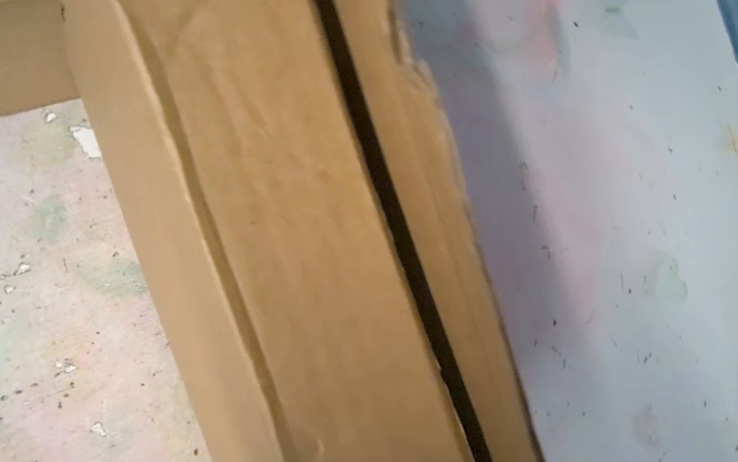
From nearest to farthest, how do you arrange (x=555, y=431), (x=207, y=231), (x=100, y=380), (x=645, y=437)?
(x=207, y=231)
(x=100, y=380)
(x=555, y=431)
(x=645, y=437)

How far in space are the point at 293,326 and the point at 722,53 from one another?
0.469 meters

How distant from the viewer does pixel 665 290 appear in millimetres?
379

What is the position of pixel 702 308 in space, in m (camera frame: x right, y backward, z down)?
(0.261, -0.390, 0.057)

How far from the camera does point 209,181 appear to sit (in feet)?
0.388

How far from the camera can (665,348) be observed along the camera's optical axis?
1.226 feet

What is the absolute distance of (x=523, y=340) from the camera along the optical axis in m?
0.335

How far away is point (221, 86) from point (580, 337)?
0.306 metres

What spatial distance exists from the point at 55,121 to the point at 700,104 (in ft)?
1.463

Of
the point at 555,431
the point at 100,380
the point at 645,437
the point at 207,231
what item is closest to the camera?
the point at 207,231

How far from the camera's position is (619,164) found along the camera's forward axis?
379mm

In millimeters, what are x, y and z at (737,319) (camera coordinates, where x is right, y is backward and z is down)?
(298, -400, 67)

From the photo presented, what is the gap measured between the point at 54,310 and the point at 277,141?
19.0 centimetres

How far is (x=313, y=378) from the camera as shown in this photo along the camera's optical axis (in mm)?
119

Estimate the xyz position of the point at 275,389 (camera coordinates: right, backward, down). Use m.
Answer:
(-0.020, -0.117, 0.033)

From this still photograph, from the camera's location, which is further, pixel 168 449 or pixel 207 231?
pixel 168 449

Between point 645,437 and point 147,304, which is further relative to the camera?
point 645,437

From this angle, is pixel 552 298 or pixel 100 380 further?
pixel 552 298

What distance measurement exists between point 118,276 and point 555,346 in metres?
0.263

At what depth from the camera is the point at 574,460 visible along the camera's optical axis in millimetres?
336

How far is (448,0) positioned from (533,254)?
165 millimetres

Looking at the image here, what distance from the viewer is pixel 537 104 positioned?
0.362 metres

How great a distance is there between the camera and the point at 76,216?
0.868 feet
